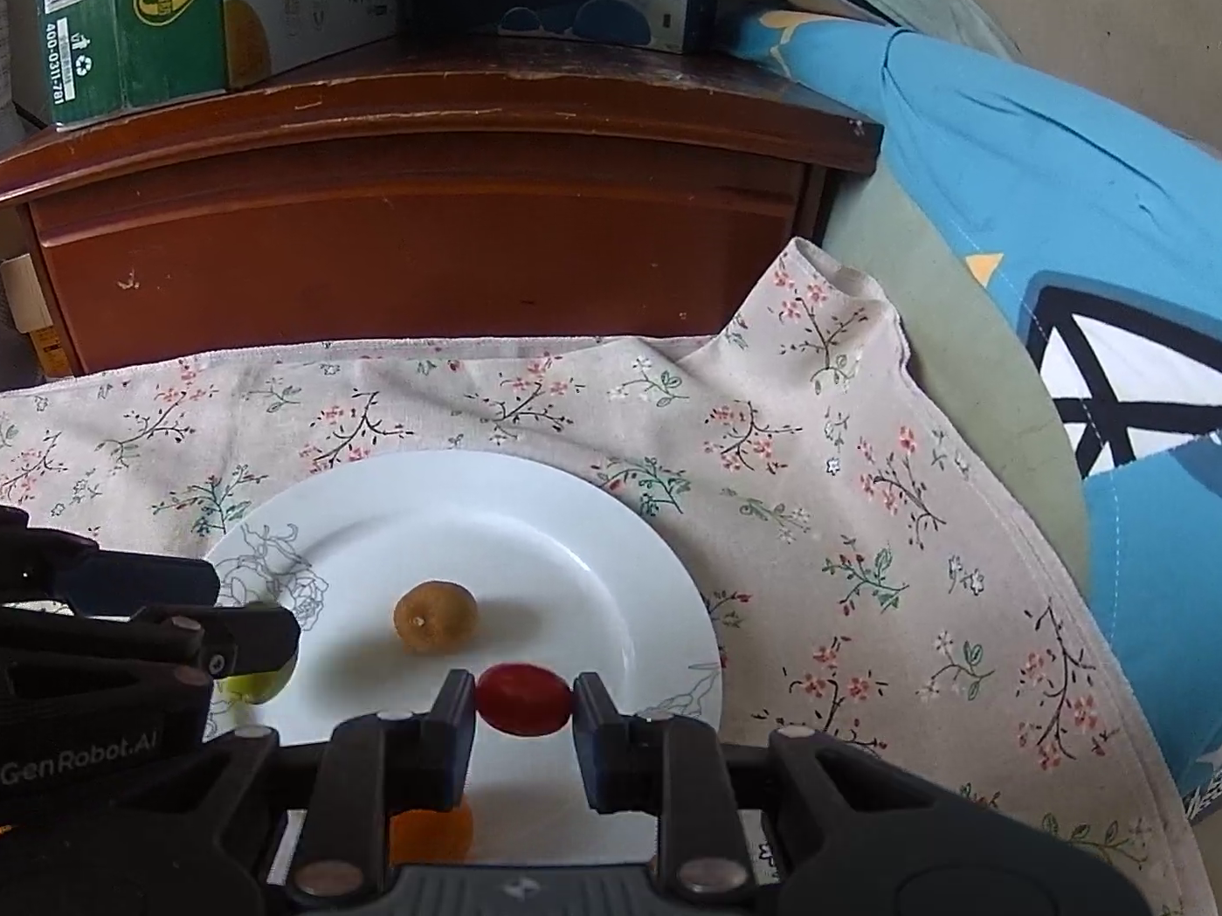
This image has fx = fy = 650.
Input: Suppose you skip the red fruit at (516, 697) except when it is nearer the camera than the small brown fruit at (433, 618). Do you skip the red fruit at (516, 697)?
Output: no
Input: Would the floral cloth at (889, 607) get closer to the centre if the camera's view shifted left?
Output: no
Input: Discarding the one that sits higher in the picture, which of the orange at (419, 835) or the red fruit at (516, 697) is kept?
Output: the orange
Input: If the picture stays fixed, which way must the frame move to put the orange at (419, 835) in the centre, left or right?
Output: left
